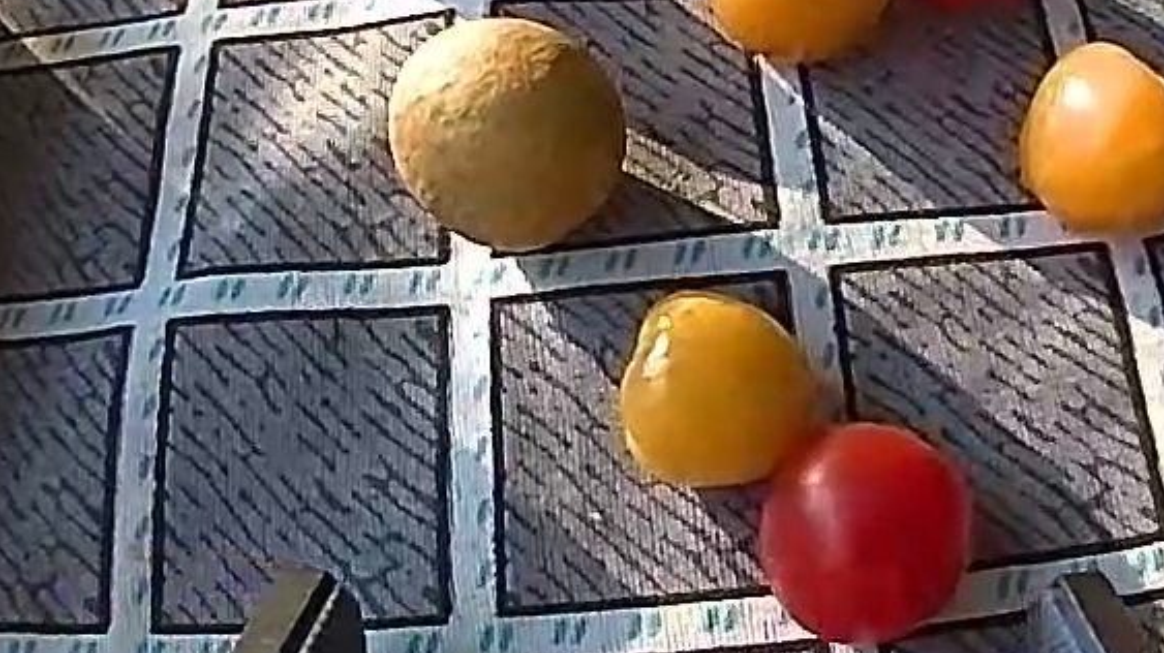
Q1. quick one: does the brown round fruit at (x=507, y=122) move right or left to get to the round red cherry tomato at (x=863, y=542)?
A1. Right.

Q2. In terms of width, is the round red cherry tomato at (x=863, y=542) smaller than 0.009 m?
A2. Nope.

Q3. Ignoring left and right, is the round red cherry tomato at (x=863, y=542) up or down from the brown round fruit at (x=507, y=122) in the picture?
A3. Down.

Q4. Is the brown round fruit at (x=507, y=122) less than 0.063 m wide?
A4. Yep.

